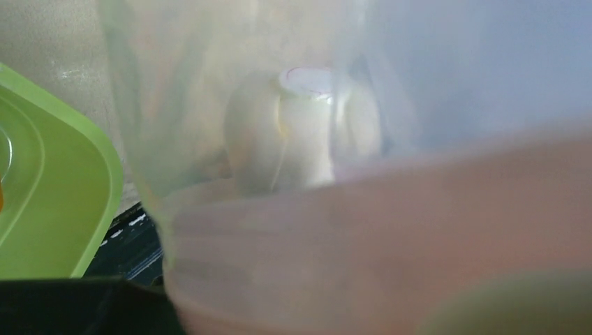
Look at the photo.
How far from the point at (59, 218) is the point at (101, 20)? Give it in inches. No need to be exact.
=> 6
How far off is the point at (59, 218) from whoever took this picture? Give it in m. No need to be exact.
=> 0.21
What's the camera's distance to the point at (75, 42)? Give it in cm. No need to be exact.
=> 21
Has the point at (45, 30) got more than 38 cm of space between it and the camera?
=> No
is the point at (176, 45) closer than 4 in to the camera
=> No
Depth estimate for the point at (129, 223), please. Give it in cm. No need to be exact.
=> 31
